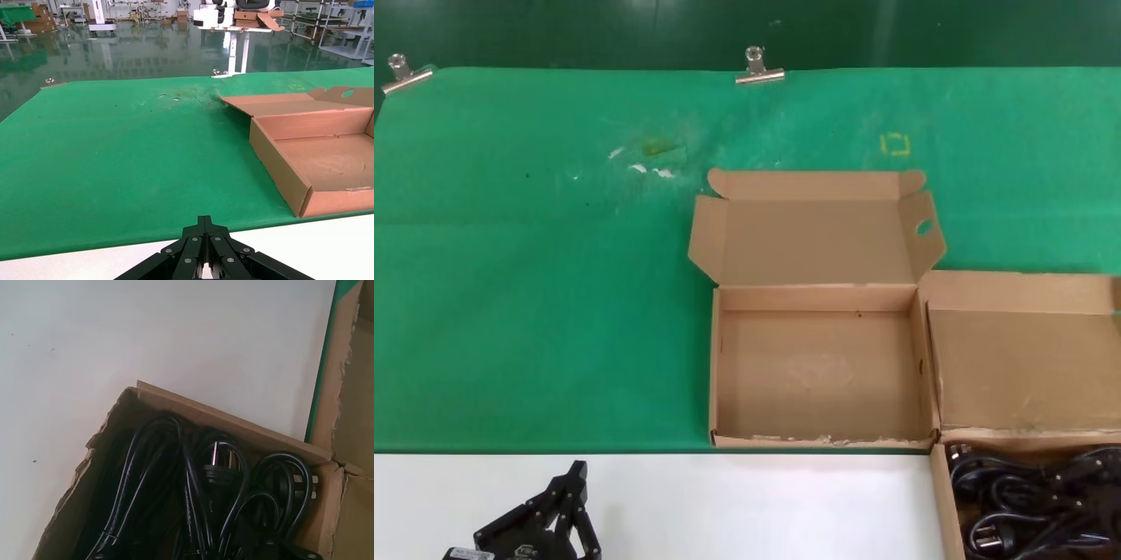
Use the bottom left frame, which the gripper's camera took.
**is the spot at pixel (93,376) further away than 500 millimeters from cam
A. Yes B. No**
B. No

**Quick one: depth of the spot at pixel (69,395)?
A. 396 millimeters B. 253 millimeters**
B. 253 millimeters

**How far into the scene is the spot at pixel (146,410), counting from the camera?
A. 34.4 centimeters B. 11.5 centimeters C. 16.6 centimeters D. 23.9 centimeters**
D. 23.9 centimeters

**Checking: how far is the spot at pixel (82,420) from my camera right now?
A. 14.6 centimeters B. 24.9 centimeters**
B. 24.9 centimeters

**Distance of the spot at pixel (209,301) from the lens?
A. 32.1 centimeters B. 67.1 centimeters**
A. 32.1 centimeters

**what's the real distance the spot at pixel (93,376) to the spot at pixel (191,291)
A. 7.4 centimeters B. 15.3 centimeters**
B. 15.3 centimeters

